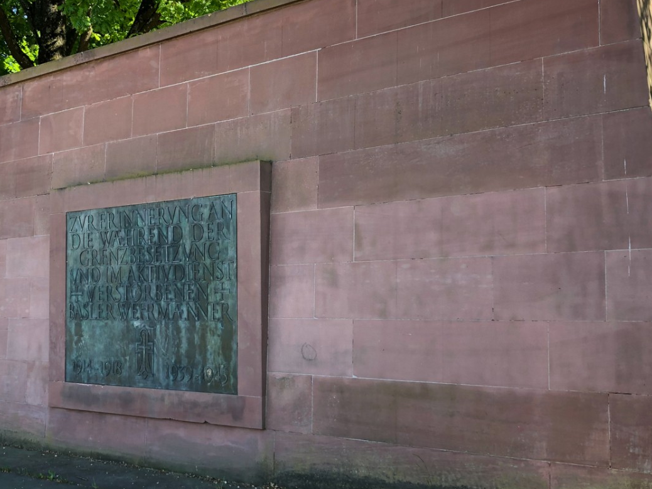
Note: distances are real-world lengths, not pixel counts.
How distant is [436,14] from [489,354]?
2.97m

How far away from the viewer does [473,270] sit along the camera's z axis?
618 centimetres

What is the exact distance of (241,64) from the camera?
7.77 meters

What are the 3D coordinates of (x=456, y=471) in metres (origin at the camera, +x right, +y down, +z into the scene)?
(1.05, 1.83, 6.05)

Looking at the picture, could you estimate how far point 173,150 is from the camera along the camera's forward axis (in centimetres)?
816

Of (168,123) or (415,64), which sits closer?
(415,64)

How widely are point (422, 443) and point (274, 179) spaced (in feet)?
9.42

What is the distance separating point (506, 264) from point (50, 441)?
5.87m

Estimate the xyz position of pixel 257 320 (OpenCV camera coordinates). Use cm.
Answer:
(-66, 73, 716)

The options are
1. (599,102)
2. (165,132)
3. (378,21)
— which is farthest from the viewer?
(165,132)

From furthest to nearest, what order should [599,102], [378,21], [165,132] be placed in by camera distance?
1. [165,132]
2. [378,21]
3. [599,102]

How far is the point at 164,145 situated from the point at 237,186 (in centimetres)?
133

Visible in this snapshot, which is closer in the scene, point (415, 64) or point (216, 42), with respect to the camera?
point (415, 64)

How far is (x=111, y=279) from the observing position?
8.33m

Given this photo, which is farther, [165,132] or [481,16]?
[165,132]

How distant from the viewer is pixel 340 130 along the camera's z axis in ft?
23.0

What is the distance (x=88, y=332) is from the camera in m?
8.46

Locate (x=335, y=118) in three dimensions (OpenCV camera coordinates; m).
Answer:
(0.09, -1.19, 7.06)

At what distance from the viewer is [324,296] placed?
6935 mm

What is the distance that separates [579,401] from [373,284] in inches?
77.5

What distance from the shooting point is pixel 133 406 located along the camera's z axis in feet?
26.2

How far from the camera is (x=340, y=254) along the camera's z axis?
689 centimetres

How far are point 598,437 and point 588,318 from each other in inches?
34.0
